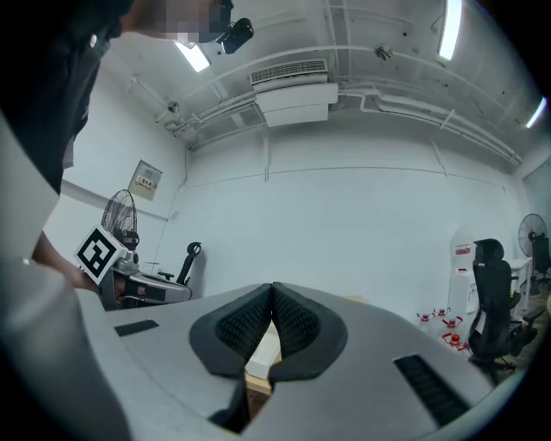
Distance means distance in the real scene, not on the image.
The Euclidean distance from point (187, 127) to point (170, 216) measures 1.60m.
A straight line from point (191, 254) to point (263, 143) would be 1.81m long.
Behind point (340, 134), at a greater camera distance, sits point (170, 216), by 0.39m.
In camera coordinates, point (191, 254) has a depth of 1.32m.
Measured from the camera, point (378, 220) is 1.12m away.
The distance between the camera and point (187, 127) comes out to 1.74m.
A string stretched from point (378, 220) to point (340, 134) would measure 1.25m.
